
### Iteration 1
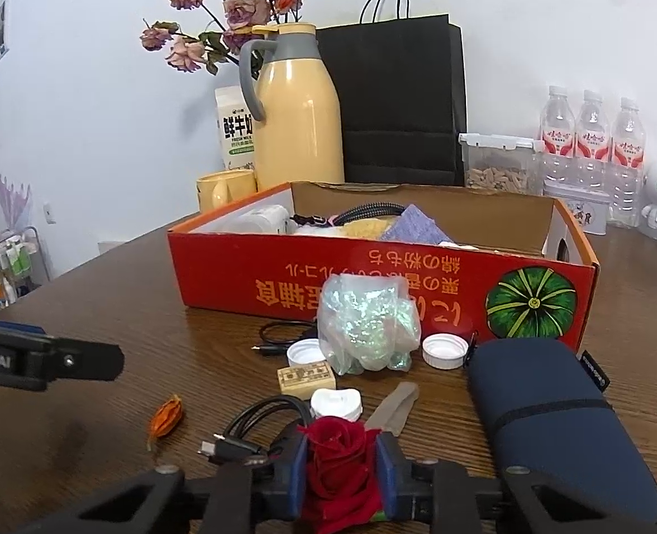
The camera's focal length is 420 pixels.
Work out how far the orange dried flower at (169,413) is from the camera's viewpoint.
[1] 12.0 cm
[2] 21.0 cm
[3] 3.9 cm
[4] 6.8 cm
2
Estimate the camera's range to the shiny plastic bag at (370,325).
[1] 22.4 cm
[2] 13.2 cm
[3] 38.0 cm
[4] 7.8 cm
1
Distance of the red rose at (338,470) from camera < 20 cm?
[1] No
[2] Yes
2

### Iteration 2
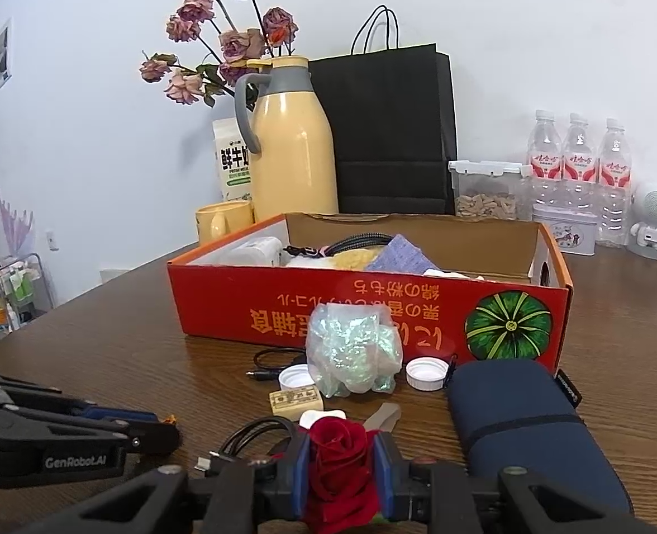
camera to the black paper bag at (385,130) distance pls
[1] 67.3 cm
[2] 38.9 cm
1
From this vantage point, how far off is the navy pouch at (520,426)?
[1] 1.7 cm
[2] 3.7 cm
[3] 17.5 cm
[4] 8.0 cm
3
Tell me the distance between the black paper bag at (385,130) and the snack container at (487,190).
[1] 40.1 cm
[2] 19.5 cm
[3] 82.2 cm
2
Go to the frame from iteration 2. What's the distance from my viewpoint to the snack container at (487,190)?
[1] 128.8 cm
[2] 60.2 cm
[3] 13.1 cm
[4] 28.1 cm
2
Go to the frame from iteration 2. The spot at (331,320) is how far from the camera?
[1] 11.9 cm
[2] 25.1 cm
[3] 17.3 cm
2
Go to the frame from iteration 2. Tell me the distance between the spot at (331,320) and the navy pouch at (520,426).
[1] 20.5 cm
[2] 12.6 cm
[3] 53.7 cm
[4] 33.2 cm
2
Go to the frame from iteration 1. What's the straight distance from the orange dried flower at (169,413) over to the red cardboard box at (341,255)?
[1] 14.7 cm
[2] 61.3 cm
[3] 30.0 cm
1
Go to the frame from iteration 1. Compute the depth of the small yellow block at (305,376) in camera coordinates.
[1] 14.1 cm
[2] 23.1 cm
2
